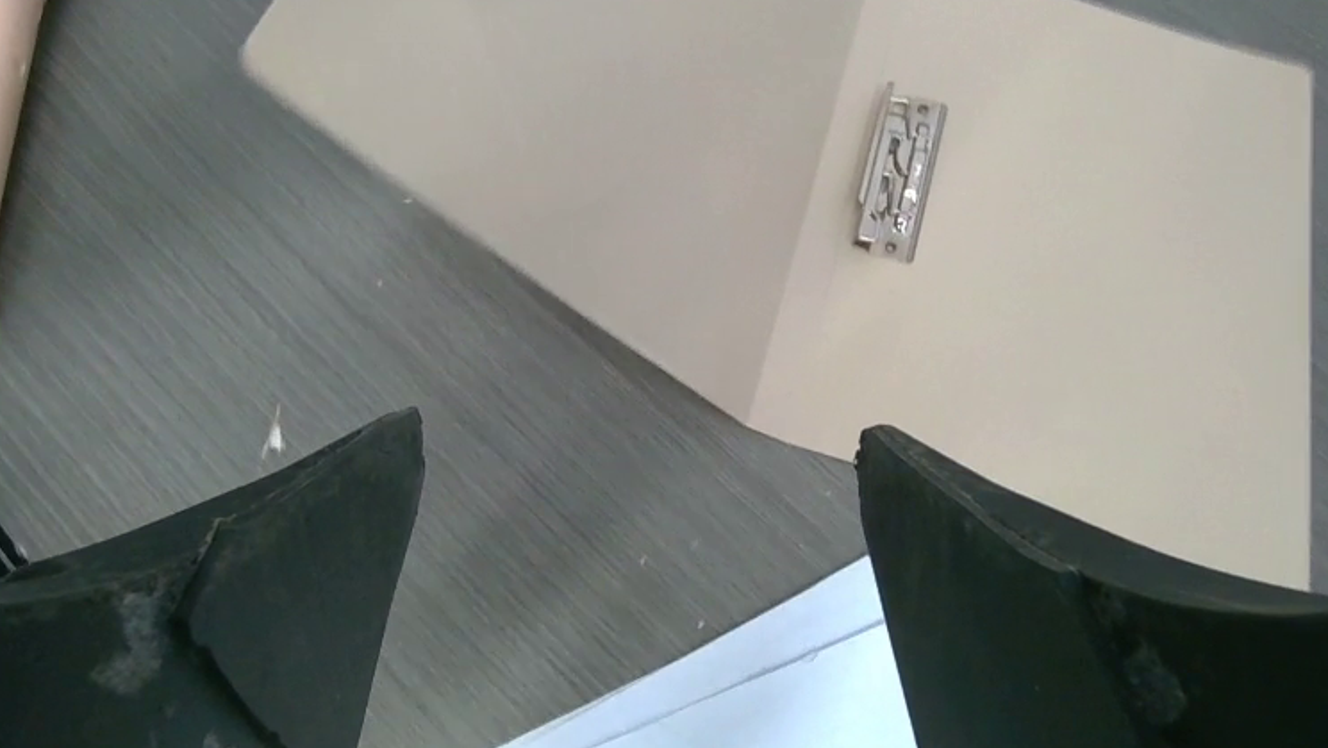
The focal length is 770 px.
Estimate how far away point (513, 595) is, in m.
0.315
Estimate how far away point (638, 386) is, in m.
0.349
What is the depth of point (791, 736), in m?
0.301
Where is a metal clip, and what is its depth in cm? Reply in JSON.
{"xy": [909, 125], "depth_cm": 40.7}
